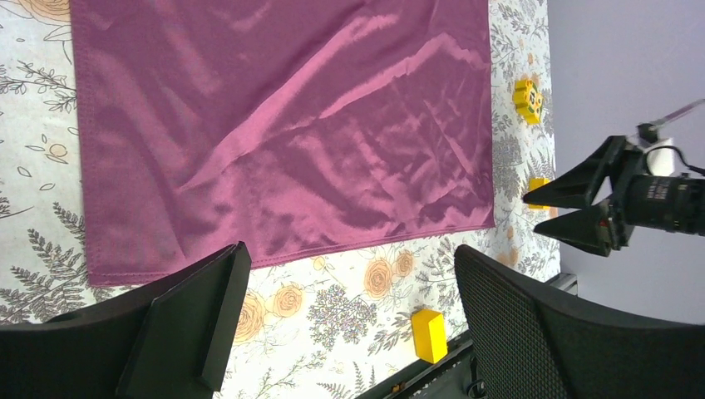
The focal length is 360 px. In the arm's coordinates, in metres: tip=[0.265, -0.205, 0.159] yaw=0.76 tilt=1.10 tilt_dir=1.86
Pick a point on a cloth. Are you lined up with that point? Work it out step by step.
Cloth: at (285, 118)
Spot straight below the gripper: (216, 235)
Offset right in the image ≈ 0.054 m
Offset up in the image ≈ 0.096 m
Image right, in the arm's axes = (cos(yaw), sin(yaw)) = (cos(0.76), sin(0.76)) = (0.725, 0.689)
Image up, in the arm's axes = (-sin(yaw), cos(yaw)) = (-0.689, 0.725)
Move = offset right × image right + offset up × image up = 0.054 × (0.725, 0.689) + 0.096 × (-0.689, 0.725) = (-0.027, 0.107) m
Goal = tip + move = (0.265, -0.205) + (-0.027, 0.107) = (0.238, -0.098) m
Length of the move = √((-0.027)² + 0.107²) = 0.110 m
Lined up (within 0.02 m)? 0.110 ≥ 0.02, so no
